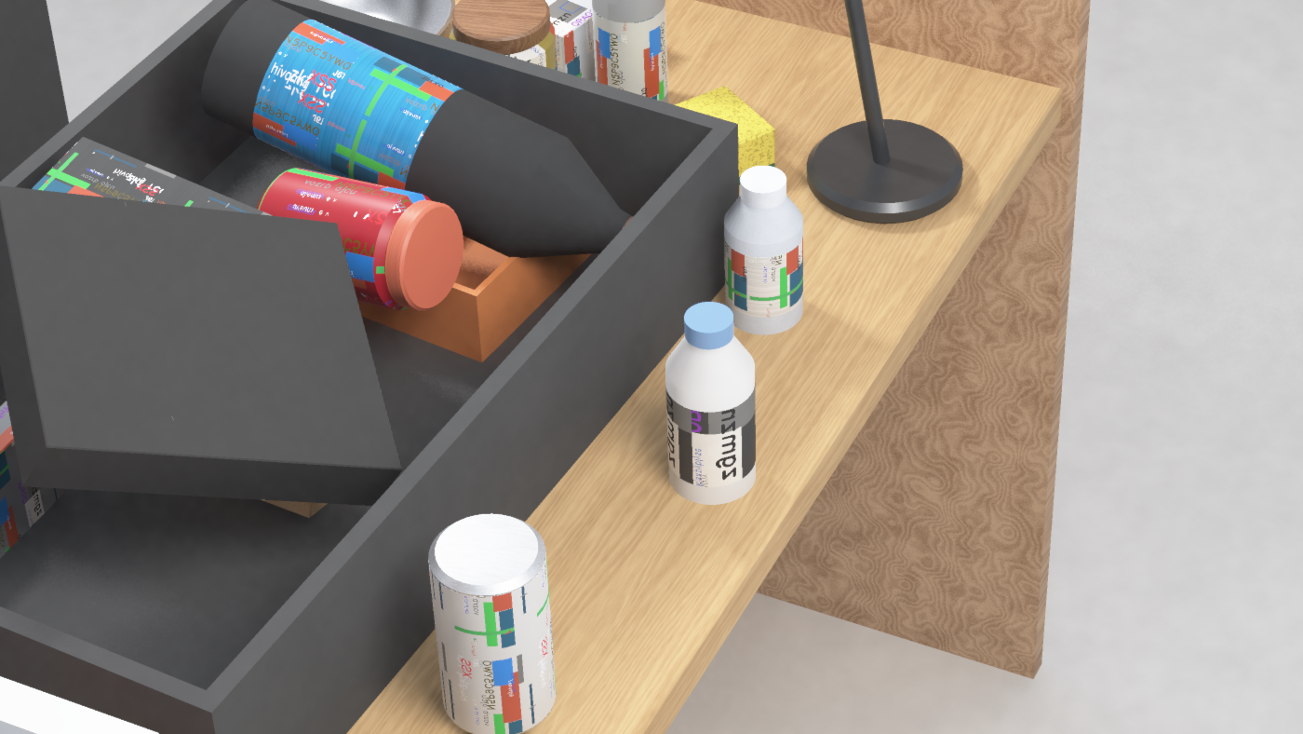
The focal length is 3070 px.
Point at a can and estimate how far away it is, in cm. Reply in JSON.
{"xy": [492, 624], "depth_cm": 170.8}
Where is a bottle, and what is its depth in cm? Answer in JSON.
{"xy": [406, 133], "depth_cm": 199.9}
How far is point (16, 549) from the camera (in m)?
1.902
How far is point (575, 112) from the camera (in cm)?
207.6
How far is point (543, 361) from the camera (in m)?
1.866
